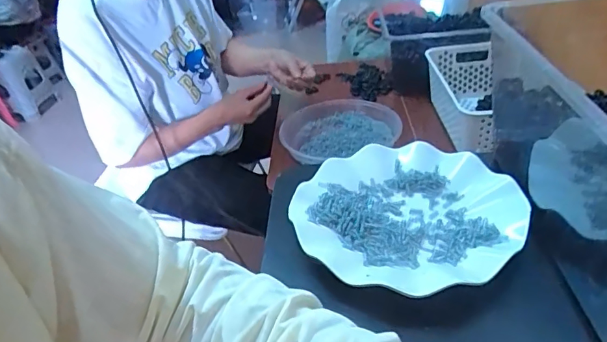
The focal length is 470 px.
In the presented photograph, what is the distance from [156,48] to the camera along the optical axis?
95.1 cm

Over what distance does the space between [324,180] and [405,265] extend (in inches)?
4.64

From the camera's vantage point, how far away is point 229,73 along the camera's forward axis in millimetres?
1238

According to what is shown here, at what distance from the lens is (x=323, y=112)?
105.0 centimetres

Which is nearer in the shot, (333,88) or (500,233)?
(500,233)

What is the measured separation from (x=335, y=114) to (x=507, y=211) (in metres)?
0.679

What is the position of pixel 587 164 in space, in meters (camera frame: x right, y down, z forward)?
(0.246, -0.005, 0.404)

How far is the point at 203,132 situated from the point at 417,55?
505 millimetres

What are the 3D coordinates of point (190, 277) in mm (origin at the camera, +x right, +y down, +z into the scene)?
(-69, 65, 285)

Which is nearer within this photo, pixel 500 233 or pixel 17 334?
pixel 17 334

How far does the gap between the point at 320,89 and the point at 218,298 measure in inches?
38.38

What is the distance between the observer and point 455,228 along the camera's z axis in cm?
38.3

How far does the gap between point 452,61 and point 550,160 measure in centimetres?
65.7

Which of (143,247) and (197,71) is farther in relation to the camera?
(197,71)

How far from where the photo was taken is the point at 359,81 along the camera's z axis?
114.7 cm

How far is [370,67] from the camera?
4.101 feet

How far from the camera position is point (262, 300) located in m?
0.270

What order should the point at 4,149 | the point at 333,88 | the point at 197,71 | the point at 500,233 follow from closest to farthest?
1. the point at 4,149
2. the point at 500,233
3. the point at 197,71
4. the point at 333,88

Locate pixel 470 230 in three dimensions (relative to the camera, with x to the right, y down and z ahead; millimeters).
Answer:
(134, 48, 375)

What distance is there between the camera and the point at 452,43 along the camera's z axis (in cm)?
100.3

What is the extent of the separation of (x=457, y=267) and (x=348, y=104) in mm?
726

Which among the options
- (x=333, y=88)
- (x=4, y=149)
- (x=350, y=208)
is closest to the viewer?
(x=4, y=149)

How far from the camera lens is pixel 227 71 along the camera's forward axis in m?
1.240
